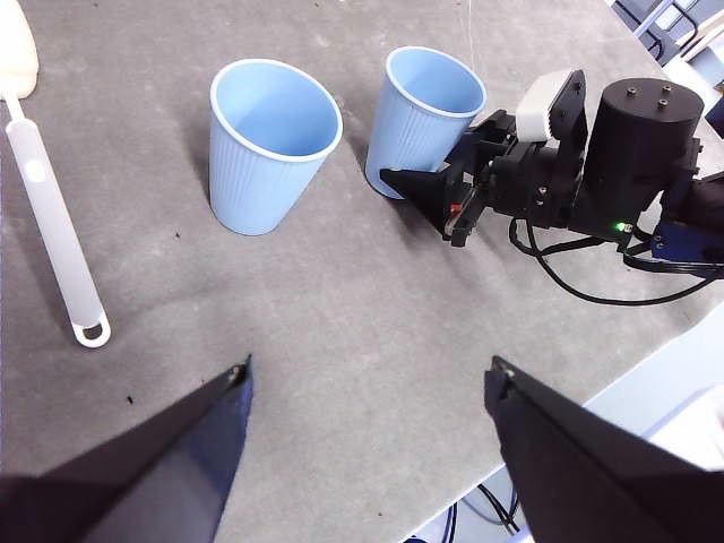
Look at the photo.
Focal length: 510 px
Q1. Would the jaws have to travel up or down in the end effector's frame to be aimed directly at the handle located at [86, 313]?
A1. For pointing at the handle located at [86, 313], the required vertical shift in gripper coordinates is down.

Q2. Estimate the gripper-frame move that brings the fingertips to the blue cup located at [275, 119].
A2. Seen from the gripper's frame, the fingertips reach the blue cup located at [275, 119] by moving 2.7 inches left, 1.8 inches up and 10.7 inches forward.

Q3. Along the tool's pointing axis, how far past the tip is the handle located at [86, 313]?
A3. Only counting the approach direction, the handle located at [86, 313] is forward of the fingertip plane by 6.6 inches.

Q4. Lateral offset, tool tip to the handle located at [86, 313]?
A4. To be in line with the handle located at [86, 313], the fingertips should slide 6.7 inches left.

